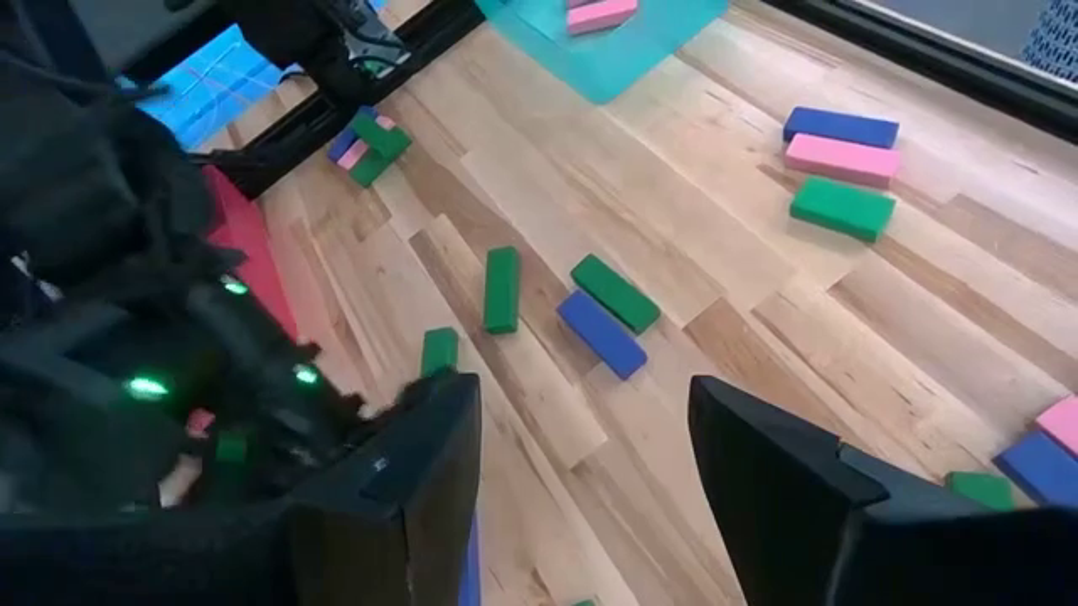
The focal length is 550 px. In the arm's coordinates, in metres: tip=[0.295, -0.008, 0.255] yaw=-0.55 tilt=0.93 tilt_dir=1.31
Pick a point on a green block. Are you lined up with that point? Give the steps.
Green block: at (848, 209)
Where the gripper would land if it went straight down: (728, 541)
Gap right in the picture ~ 0.114 m
Gap up in the picture ~ 0.207 m
Picture right, in the arm's axes = (cos(yaw), sin(yaw)) = (cos(-0.55), sin(-0.55)) = (0.853, -0.523)
Picture up, in the arm's axes = (-sin(yaw), cos(yaw)) = (0.523, 0.853)
Move = gap right * picture right + gap up * picture up = 0.114 * (0.853, -0.523) + 0.207 * (0.523, 0.853) = (0.206, 0.117) m
New position = tip + move = (0.295, -0.008) + (0.206, 0.117) = (0.501, 0.109) m
Length of the move = sqrt(0.206**2 + 0.117**2) = 0.237 m
Lined up (within 0.02 m)? 0.237 >= 0.02, so no
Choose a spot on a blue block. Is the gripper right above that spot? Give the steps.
Blue block: at (590, 320)
Where the gripper would land if it went straight down: (728, 541)
Gap right in the picture ~ -0.074 m
Gap up in the picture ~ 0.154 m
Picture right, in the arm's axes = (cos(yaw), sin(yaw)) = (cos(-0.55), sin(-0.55)) = (0.853, -0.523)
Picture up, in the arm's axes = (-sin(yaw), cos(yaw)) = (0.523, 0.853)
Move = gap right * picture right + gap up * picture up = -0.074 * (0.853, -0.523) + 0.154 * (0.523, 0.853) = (0.017, 0.170) m
New position = tip + move = (0.295, -0.008) + (0.017, 0.170) = (0.312, 0.162) m
Length of the move = sqrt(0.017**2 + 0.170**2) = 0.171 m
Lined up (within 0.02 m)? 0.171 >= 0.02, so no
